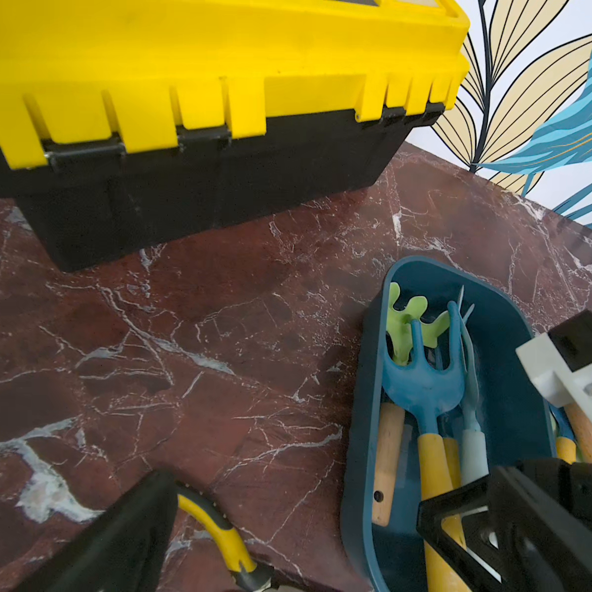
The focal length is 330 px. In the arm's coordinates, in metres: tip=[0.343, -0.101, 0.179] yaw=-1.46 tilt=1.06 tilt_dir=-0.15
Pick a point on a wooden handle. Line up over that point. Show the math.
Wooden handle: pixel (392, 414)
Spot straight below the gripper: (229, 494)
Error right in the image ≈ 0.115 m
Error up in the image ≈ 0.053 m
Image right, in the arm's axes = (cos(yaw), sin(yaw)) = (cos(-1.46), sin(-1.46)) = (0.111, -0.994)
Image up, in the arm's axes = (-sin(yaw), cos(yaw)) = (0.994, 0.111)
Move = error right × image right + error up × image up = 0.115 × (0.111, -0.994) + 0.053 × (0.994, 0.111) = (0.065, -0.108) m
New position = tip + move = (0.343, -0.101) + (0.065, -0.108) = (0.408, -0.209) m
Distance to move = √(0.065² + (-0.108)²) = 0.126 m
Lined up already (within 0.02 m)? 0.126 ≥ 0.02, so no
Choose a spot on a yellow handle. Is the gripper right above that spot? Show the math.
Yellow handle: pixel (435, 449)
Spot straight below the gripper: (229, 494)
Error right in the image ≈ 0.143 m
Error up in the image ≈ 0.028 m
Image right, in the arm's axes = (cos(yaw), sin(yaw)) = (cos(-1.46), sin(-1.46)) = (0.111, -0.994)
Image up, in the arm's axes = (-sin(yaw), cos(yaw)) = (0.994, 0.111)
Move = error right × image right + error up × image up = 0.143 × (0.111, -0.994) + 0.028 × (0.994, 0.111) = (0.044, -0.139) m
New position = tip + move = (0.343, -0.101) + (0.044, -0.139) = (0.387, -0.240) m
Distance to move = √(0.044² + (-0.139)²) = 0.146 m
Lined up (within 0.02 m)? 0.146 ≥ 0.02, so no
